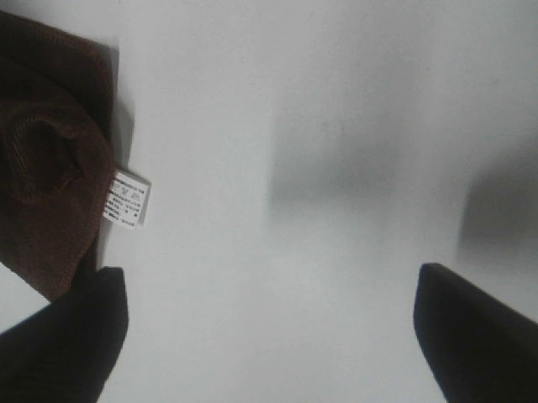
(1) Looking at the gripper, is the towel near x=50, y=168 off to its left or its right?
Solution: left
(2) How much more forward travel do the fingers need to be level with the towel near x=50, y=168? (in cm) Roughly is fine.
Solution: 11
